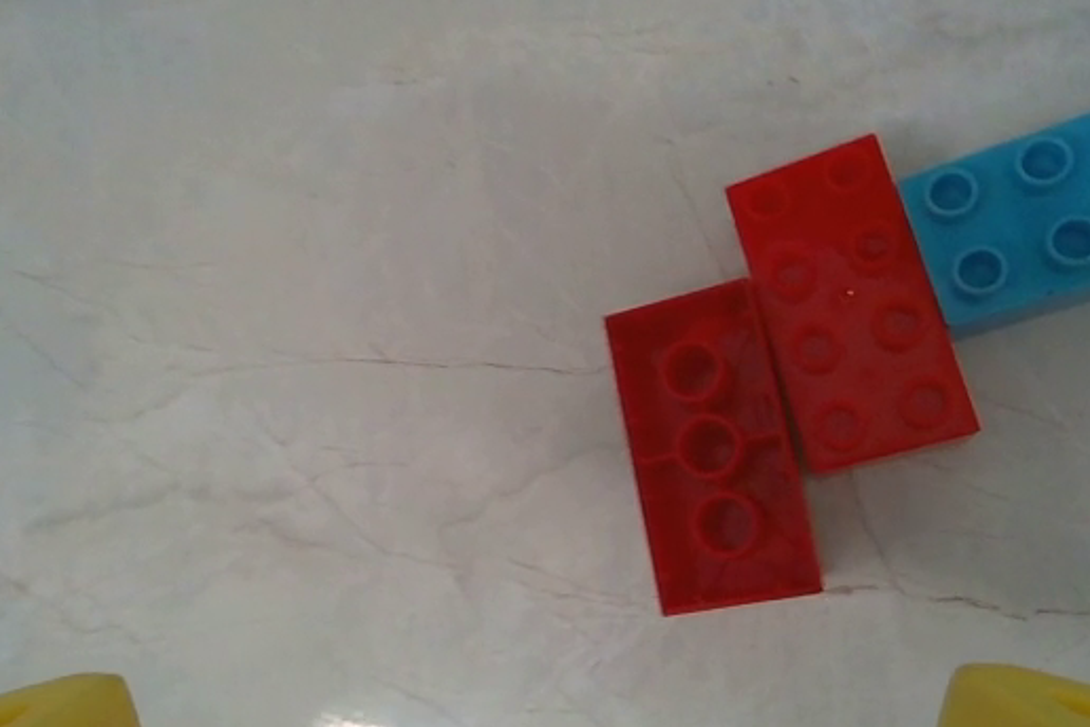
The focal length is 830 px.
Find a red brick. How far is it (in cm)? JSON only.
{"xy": [850, 303], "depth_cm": 16.3}
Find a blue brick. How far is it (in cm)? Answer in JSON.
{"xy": [1061, 206], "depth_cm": 15.2}
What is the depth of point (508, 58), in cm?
22.3
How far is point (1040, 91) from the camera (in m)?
0.17
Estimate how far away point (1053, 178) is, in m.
0.15
